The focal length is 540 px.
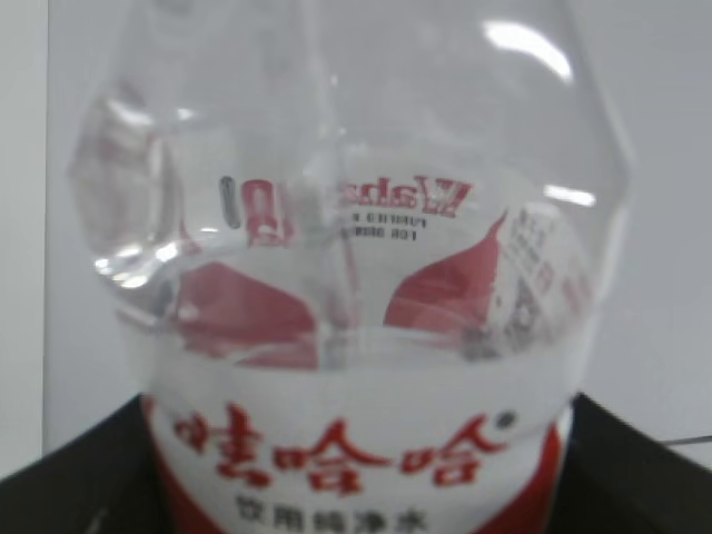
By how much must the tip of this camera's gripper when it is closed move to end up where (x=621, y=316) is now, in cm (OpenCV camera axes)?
(15.1, 1.4, 19.2)

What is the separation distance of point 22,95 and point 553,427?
37.6cm

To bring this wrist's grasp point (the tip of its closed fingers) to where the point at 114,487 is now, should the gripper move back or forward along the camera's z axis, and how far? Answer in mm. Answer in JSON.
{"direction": "back", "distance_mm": 56}

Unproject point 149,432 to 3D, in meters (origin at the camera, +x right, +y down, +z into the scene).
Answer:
(-0.030, 0.027, 0.079)

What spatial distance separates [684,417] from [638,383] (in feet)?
0.102

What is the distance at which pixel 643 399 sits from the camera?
0.309 m

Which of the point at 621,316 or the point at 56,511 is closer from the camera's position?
the point at 56,511

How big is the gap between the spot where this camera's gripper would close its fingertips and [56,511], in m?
0.069

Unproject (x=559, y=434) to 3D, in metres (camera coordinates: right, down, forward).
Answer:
(0.028, 0.026, 0.076)

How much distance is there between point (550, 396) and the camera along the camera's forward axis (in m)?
0.086

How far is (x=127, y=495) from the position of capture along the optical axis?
0.065 metres

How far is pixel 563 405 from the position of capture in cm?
8.4

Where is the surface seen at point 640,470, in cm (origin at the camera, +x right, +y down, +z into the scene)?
(3.4, 2.7, 6.6)

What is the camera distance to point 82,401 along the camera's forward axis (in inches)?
13.02

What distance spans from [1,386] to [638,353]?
37.3cm

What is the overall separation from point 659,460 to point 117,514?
0.212ft

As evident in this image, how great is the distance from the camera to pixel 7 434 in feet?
1.086

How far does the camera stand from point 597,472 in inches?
2.58

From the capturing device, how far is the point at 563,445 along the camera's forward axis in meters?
0.073

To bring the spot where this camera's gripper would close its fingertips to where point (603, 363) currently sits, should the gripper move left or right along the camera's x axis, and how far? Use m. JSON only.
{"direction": "right", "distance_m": 0.141}

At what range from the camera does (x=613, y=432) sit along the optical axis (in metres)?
0.076

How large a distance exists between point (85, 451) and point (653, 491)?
0.232ft

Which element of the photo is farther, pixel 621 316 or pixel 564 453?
pixel 621 316
